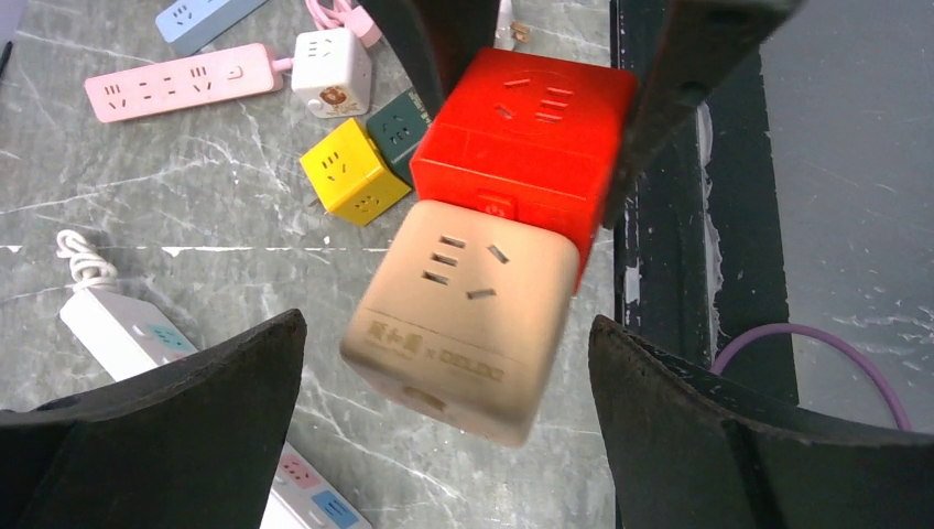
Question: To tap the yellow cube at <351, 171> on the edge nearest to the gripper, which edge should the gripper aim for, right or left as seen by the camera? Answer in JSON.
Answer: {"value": "right"}

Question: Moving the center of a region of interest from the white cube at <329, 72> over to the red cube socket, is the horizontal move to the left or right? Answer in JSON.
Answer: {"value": "right"}

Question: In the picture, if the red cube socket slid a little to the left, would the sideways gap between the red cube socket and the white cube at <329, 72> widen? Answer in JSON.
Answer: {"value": "no"}

